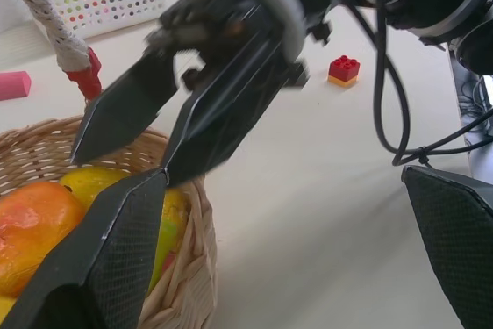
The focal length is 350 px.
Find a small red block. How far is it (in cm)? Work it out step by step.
Location: (13, 85)
Opposite edges: (7, 73), (10, 98)
Span in the image = sqrt((10 - 7)^2 + (98 - 73)^2) = 25 px
True span: about 3.5 cm
Distance from the camera = focal length * true span / span in the image = 350 * 3.5 / 25 = 49.0 cm
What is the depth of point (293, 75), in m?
0.145
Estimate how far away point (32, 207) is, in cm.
21.3
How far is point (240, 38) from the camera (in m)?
0.133
